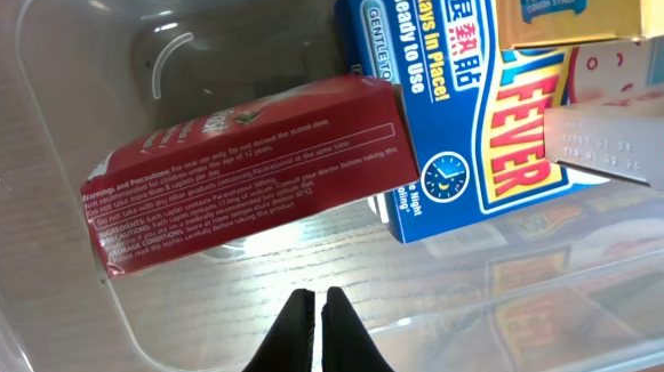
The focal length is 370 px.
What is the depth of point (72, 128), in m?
0.159
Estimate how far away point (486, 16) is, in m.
0.136
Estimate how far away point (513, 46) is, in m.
0.133
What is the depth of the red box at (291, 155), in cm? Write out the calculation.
True span ≈ 8.3 cm
Edges: (87, 219), (402, 121)
Span in pixels = √((402 - 87)² + (219 - 121)²) = 330 px
Distance = focal length · true span / span in pixels = 370 · 8.3 / 330 = 9.3 cm
